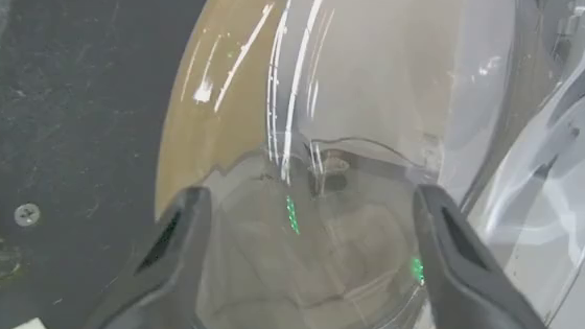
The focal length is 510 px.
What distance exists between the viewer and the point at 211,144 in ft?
0.667

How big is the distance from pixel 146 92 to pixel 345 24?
7.9cm

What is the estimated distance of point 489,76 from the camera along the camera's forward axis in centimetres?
21.7

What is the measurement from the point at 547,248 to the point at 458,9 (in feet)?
0.411

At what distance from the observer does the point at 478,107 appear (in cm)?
21.7

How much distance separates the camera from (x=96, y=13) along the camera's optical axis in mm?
175

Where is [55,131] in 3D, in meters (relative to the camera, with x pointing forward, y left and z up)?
(0.179, 0.081, 0.011)

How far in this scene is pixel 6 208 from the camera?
17.6cm

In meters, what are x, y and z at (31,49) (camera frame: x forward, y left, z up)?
(0.166, 0.083, 0.036)

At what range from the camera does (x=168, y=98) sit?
0.202 metres

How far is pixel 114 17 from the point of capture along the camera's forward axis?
0.179 metres

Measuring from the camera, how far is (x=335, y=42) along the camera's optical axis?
0.639 ft

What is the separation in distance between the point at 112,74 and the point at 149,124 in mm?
24

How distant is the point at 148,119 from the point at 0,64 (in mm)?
53

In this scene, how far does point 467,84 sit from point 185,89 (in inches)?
4.58

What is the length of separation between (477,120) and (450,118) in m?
0.014

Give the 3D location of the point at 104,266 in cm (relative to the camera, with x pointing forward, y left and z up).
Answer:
(20.7, 7.4, -4.1)

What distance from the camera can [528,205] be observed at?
0.759ft
